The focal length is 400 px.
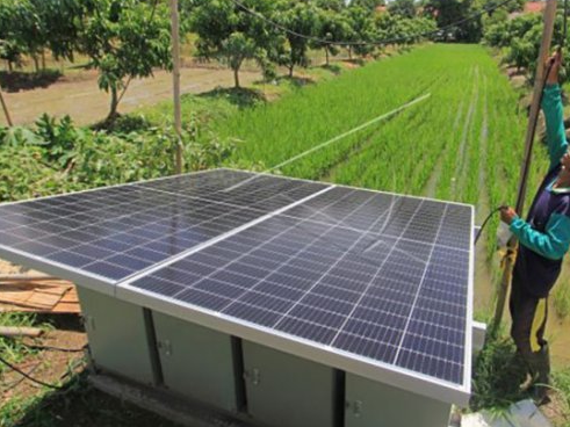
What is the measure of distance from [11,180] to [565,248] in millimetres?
6341

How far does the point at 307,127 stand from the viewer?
32.1 feet

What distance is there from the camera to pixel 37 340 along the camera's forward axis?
13.2ft

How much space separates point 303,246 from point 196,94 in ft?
44.6

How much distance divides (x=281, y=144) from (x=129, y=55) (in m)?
4.11

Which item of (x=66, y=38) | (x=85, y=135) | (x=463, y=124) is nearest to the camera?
(x=85, y=135)

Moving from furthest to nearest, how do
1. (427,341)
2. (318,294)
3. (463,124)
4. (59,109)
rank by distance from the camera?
(59,109), (463,124), (318,294), (427,341)

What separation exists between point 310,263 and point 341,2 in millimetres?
63342

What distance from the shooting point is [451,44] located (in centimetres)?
6061

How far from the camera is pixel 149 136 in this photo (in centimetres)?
629

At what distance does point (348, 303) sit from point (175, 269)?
103cm

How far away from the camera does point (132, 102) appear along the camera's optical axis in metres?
14.7

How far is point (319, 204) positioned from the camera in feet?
12.1

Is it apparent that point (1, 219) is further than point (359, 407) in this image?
Yes

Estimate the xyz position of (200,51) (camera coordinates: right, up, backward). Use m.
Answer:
(-3.13, 6.11, -15.16)

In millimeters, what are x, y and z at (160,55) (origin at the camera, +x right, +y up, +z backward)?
(-2888, 3757, -9626)

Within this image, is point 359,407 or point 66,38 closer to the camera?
point 359,407

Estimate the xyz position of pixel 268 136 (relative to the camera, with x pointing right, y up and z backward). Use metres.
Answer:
(-0.34, 1.77, -9.11)

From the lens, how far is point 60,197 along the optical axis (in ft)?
11.9

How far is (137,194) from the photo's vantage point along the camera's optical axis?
3860mm

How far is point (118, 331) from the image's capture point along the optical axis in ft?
10.1

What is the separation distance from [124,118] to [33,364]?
7.71 meters

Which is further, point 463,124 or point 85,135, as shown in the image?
point 463,124
